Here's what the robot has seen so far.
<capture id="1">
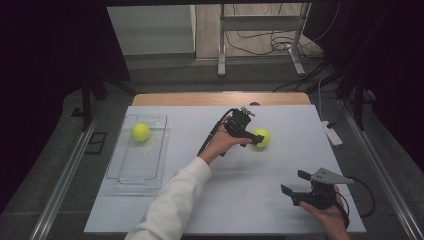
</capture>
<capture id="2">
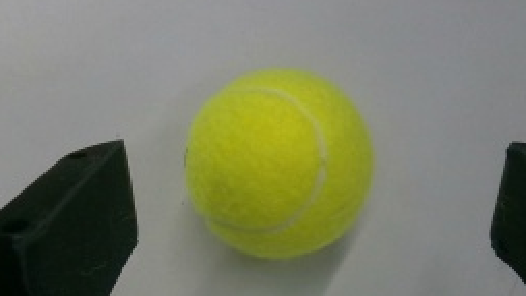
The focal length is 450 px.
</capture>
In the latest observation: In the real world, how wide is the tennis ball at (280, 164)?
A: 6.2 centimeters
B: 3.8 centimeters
A
